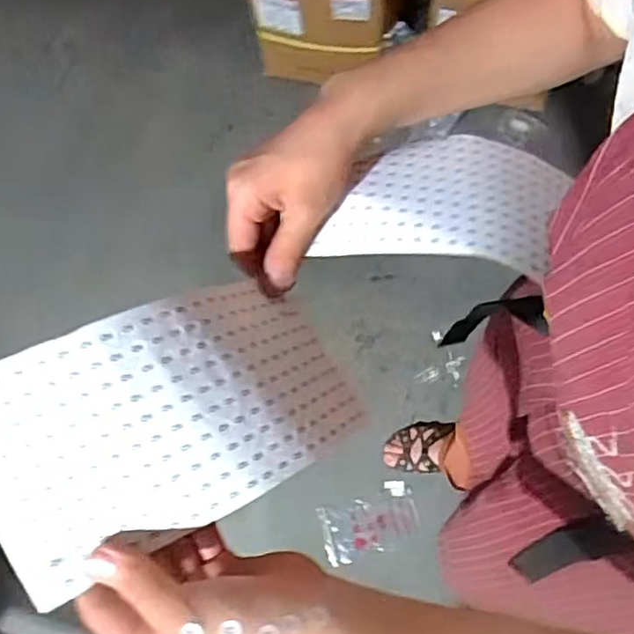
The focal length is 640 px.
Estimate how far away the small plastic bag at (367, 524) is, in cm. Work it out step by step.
Opposite edges: (323, 541), (415, 505)
Real span ~ 20.5 cm
Span in pixels = sqrt((415 - 323)**2 + (541 - 505)**2) = 99 px
Distance from the camera = focal length * real span / span in pixels = 640 * 20.5 / 99 = 132.5 cm
